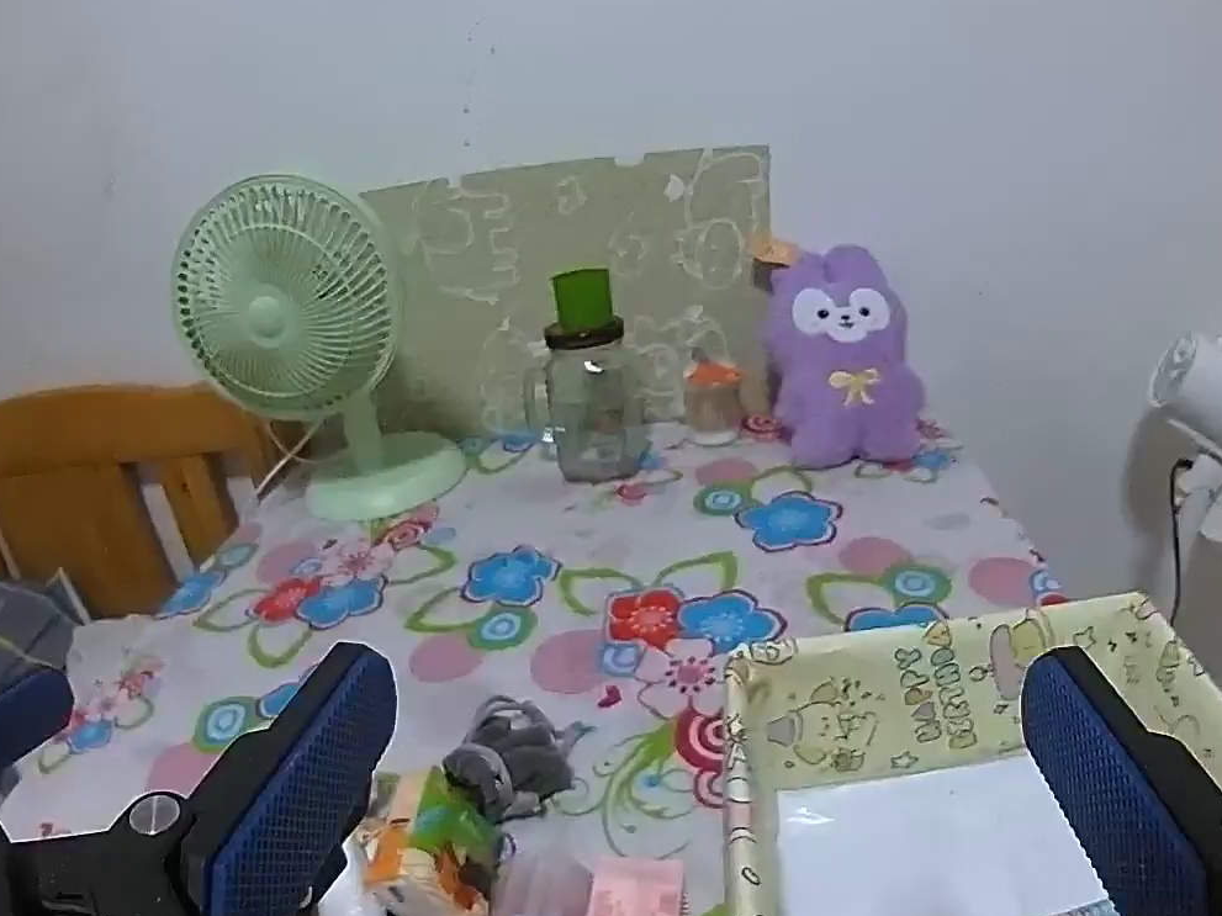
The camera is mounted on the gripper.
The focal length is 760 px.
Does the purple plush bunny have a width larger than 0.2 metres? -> no
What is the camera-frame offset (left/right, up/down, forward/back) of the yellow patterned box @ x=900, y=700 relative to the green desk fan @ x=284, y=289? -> 0.422 metres to the right; 0.233 metres down; 0.219 metres back
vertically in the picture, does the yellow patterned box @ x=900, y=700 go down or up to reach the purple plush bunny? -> up
